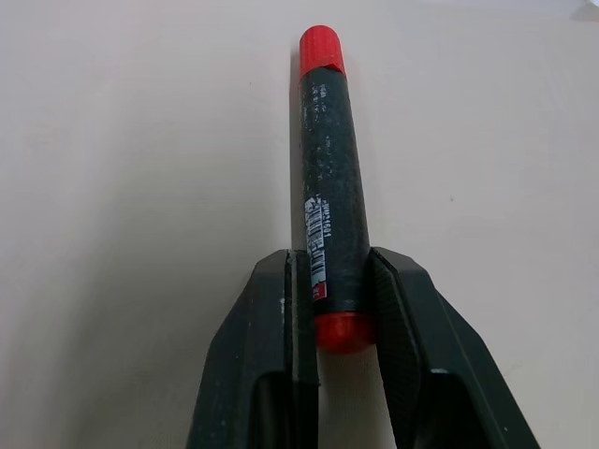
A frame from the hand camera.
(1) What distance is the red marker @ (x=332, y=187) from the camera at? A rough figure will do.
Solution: 4 in.
